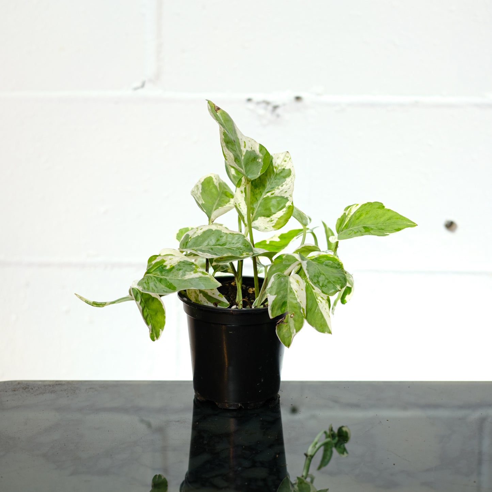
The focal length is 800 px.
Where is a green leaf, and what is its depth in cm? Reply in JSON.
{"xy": [174, 274], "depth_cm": 80.3}
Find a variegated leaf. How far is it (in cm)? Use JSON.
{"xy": [269, 195], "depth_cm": 86.7}
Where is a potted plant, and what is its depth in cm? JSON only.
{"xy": [263, 297], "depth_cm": 88.4}
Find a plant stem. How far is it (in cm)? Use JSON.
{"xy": [251, 236], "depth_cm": 87.7}
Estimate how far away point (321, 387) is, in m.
0.99
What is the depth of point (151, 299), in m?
0.83
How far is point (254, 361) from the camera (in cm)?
88.2
